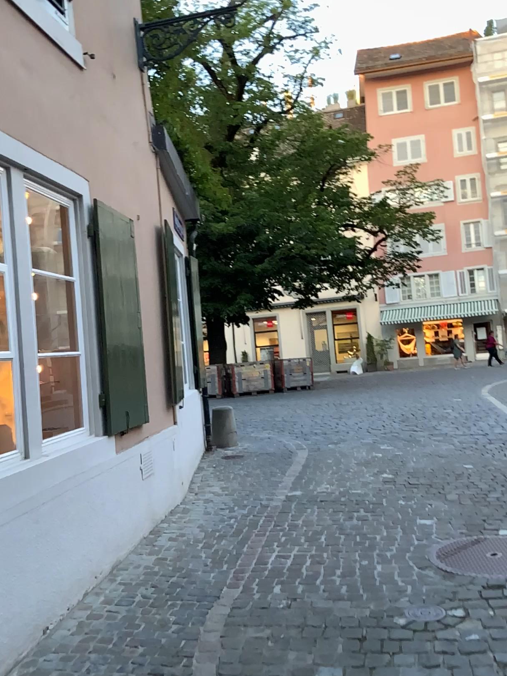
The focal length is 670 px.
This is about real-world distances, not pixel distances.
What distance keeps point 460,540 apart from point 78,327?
2.61 metres

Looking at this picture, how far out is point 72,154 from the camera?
3.99 metres

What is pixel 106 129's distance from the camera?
15.3ft

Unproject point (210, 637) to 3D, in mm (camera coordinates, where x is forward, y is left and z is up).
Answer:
(3102, 197, -1367)

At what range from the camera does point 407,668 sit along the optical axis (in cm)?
267

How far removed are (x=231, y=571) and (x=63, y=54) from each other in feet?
10.5

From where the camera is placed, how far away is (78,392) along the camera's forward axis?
3942mm

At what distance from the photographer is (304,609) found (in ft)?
10.8

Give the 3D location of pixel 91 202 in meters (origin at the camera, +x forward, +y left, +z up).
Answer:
(4.21, 1.03, 0.86)

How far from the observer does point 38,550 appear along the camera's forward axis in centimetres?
317

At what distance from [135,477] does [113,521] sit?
47 cm

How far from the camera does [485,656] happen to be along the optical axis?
2706 mm

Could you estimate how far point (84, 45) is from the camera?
14.1 ft

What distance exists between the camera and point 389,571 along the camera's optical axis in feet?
12.0

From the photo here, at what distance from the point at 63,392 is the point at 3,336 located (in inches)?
21.6

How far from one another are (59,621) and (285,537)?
1.60 meters

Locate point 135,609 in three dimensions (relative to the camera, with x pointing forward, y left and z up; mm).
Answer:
(3410, 595, -1362)

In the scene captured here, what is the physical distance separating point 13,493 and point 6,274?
3.51ft
